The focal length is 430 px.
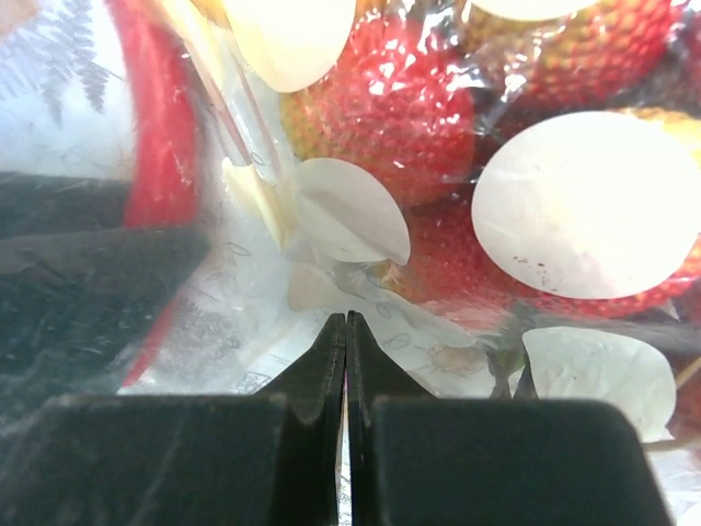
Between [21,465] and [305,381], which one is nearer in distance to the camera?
[21,465]

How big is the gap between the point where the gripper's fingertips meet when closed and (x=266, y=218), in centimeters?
4.9

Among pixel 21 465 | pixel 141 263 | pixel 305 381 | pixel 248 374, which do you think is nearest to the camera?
pixel 21 465

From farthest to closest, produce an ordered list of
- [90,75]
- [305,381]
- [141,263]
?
[90,75] → [141,263] → [305,381]

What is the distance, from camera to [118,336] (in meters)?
0.124

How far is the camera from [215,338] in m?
0.185

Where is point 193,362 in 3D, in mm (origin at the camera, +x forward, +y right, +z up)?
(193, -71, -42)

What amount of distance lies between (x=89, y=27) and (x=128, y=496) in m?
0.163

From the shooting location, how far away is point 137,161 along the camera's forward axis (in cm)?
15.7

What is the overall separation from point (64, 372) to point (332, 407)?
0.080m

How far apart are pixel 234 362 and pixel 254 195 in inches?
2.95

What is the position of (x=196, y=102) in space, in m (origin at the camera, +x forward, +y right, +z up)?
(0.155, -0.056, 0.060)

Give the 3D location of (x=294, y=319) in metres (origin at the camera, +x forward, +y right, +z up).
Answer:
(0.173, -0.023, -0.021)

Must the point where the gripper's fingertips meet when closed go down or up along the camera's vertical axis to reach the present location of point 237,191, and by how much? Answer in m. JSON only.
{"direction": "up", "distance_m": 0.048}

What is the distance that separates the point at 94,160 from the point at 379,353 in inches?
5.21

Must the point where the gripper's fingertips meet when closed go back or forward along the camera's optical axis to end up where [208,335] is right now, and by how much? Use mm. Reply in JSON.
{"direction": "forward", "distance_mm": 36}

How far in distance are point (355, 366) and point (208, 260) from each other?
9.6 cm

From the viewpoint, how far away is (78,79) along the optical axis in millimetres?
149

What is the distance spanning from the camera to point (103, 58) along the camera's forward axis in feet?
0.472

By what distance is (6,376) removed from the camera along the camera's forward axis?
0.097 metres

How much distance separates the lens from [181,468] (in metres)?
0.031

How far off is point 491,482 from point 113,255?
116mm

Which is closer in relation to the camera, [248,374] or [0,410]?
[0,410]

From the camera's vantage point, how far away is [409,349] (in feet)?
0.550

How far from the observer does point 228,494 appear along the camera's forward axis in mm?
30

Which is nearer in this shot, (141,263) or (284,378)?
(284,378)

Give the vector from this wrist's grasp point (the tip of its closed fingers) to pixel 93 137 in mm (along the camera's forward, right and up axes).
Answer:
(8, -93, 67)
